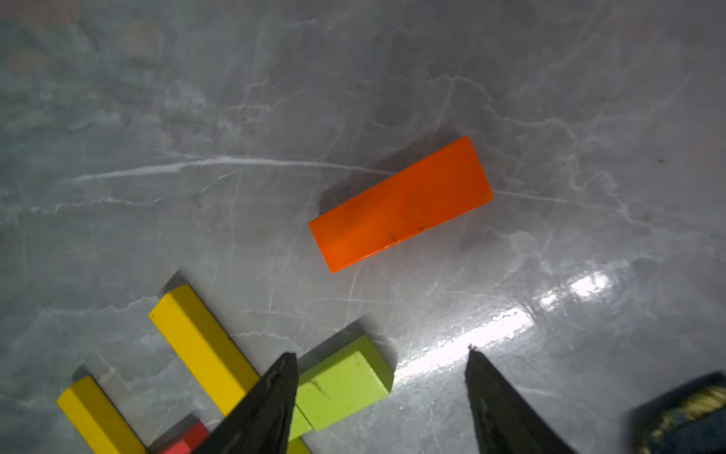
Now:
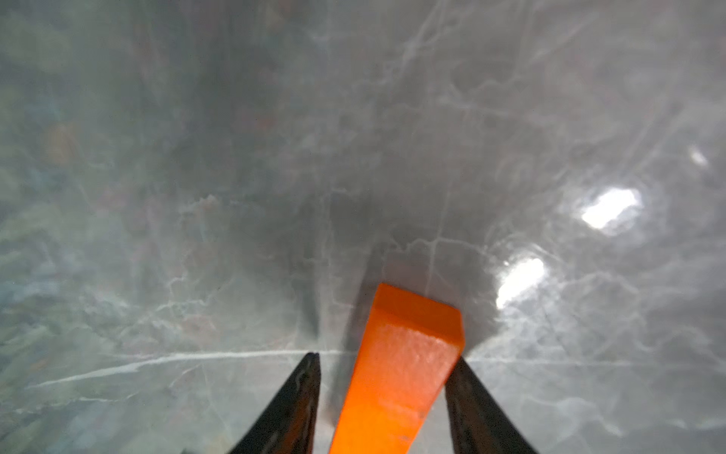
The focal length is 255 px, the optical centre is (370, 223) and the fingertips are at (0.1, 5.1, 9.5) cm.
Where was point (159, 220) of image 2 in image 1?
[266, 31]
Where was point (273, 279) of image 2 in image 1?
[332, 93]
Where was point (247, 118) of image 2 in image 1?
out of view
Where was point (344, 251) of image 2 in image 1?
[392, 76]
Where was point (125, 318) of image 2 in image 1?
[195, 115]
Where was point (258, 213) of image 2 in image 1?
[342, 38]
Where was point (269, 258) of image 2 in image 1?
[335, 76]
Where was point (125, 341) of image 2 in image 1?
[184, 139]
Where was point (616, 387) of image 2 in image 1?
[553, 222]
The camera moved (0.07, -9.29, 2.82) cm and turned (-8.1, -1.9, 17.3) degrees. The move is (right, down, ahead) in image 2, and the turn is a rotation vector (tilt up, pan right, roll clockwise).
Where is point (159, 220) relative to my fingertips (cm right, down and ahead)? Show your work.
Same point in image 1: (266, 31)
Lens distortion: small, but non-square pixels can throw off triangulation
Estimated depth ≈ 9.8 cm
Right of the camera = (x - centre x) · depth / focal length = (159 - 370) · 9.8 / 255 = -8.1 cm
Down from the camera = (y - centre y) · depth / focal length = (220 - 223) · 9.8 / 255 = -0.1 cm
From the fingertips = (right, down, depth) - fingertips = (-8.1, -0.1, 9.8) - (0.1, 5.1, 9.5) = (-8.2, -5.2, 0.3) cm
Between the fingers? no
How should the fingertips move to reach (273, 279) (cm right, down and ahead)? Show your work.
Same point in image 1: (332, 93)
Lens distortion: small
Corrected for the turn = (332, 93) rotated by (8.1, 1.9, -17.3) degrees = (292, 63)
Disparity in y = 63 - 279 = -216 px
Pixels from centre = 63 - 223 = -160 px
Depth = (focal length · move down - pixels from centre · move ahead) / disparity = (255 · (-9.29) - (-160) · 2.82) / (-216) = (-2368.95 - (-451.2)) / (-216) = -1917.75 / (-216) = 8.9 cm
Right of the camera ≈ -3.4 cm
Down from the camera ≈ 1.8 cm
From the fingertips = (right, down, depth) - fingertips = (-3.4, 1.8, 8.9) - (0.1, 5.1, 9.5) = (-3.5, -3.3, -0.6) cm
Between the fingers? no
